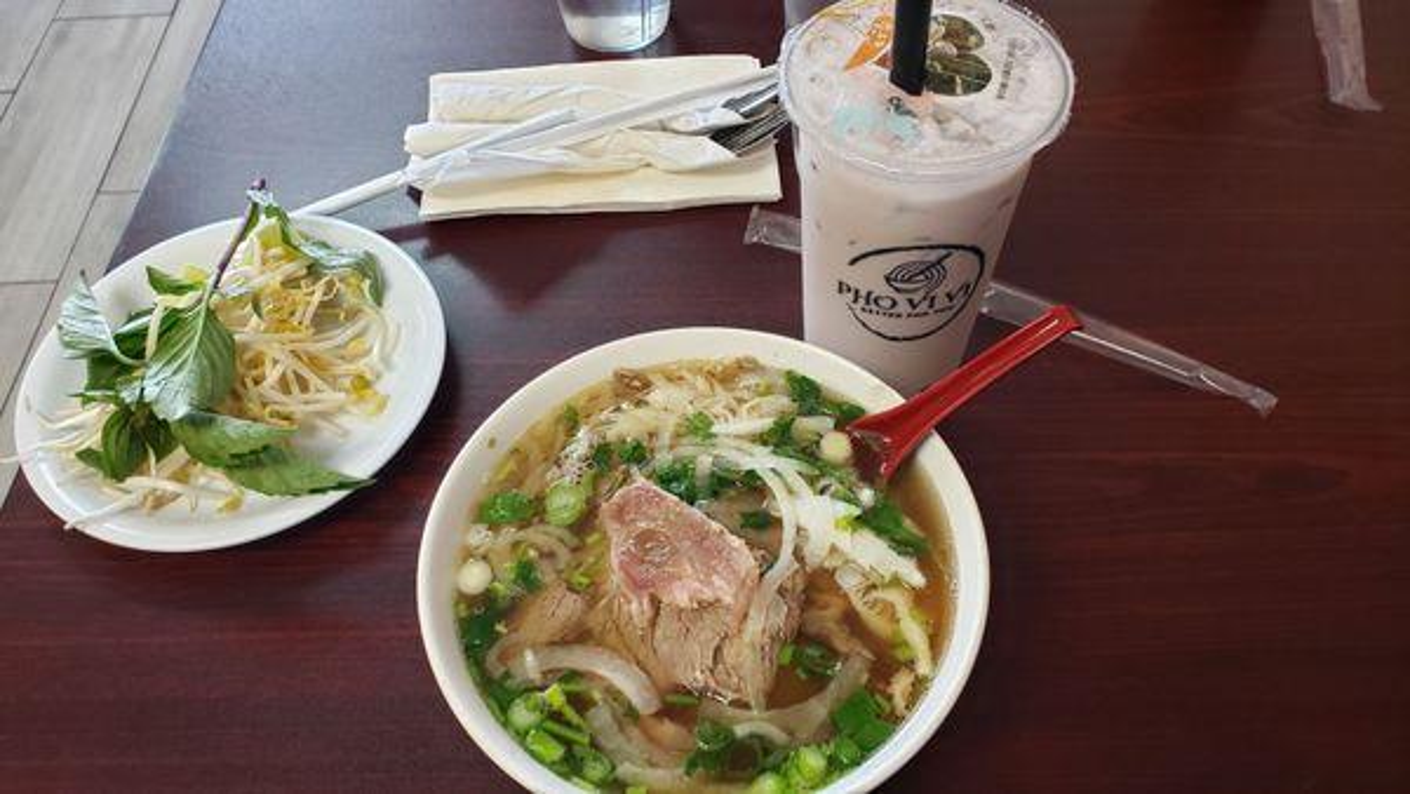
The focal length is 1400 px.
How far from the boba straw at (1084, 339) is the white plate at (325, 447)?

about 30.2 cm

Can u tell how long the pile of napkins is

about 16.4 cm

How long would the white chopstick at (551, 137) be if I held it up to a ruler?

about 22.4 cm

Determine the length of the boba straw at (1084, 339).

about 22.3 cm

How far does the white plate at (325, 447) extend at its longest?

about 17.3 cm

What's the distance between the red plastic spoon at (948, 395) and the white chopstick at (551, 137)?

about 23.7 cm

